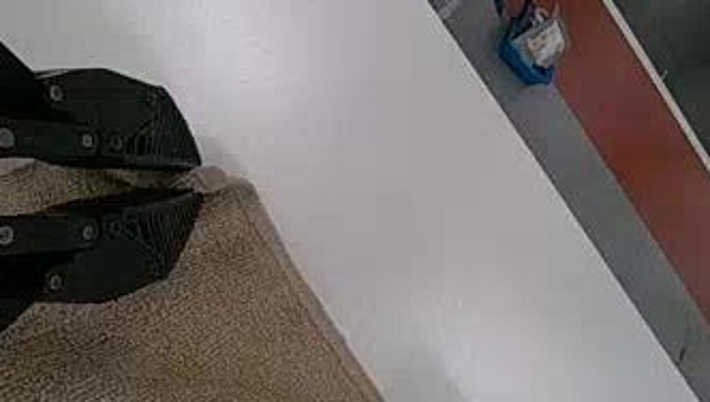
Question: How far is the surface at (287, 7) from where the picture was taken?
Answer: 25.1 cm

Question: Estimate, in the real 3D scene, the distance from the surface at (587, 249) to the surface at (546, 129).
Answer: 154.0 cm

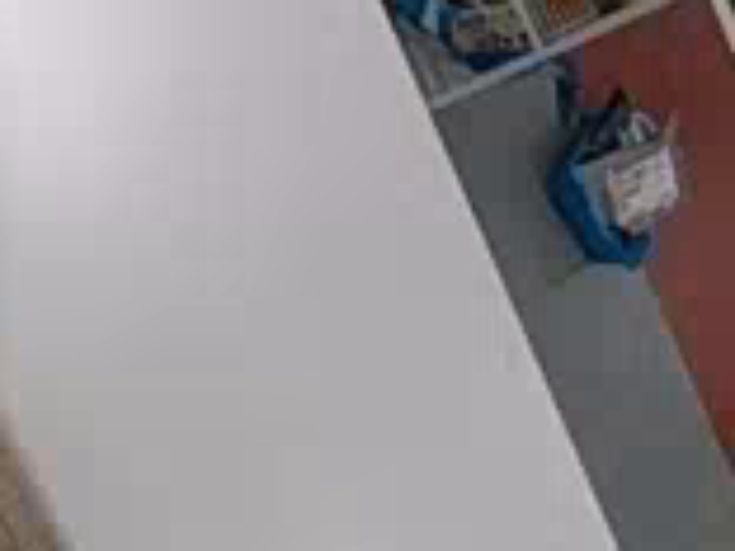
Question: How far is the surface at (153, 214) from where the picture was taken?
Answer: 27.7 cm

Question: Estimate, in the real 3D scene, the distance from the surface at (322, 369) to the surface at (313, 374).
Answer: 0.5 cm

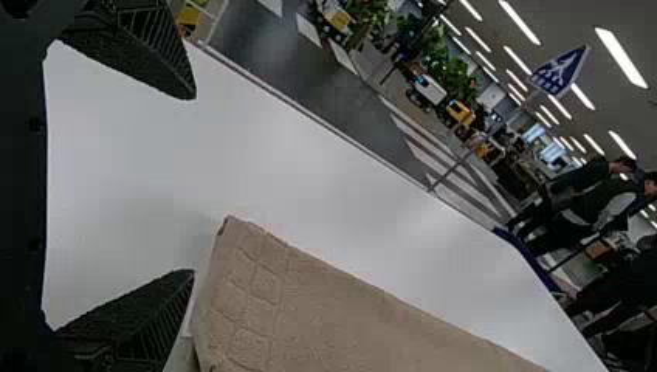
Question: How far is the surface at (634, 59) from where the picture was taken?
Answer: 493.0 cm

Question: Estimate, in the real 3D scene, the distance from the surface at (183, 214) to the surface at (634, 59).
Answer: 683.0 cm

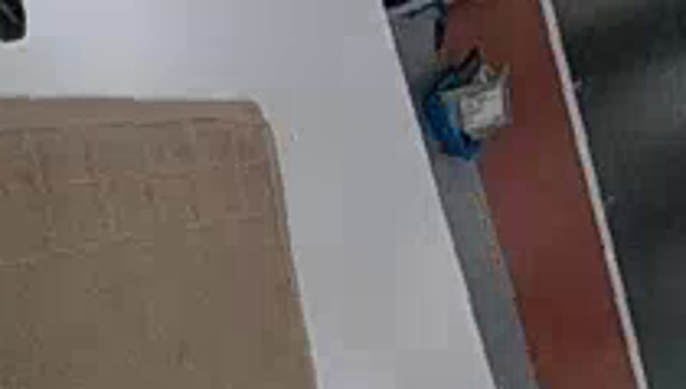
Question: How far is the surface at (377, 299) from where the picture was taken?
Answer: 49.1 cm

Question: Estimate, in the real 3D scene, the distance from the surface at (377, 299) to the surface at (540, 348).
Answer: 206.5 cm

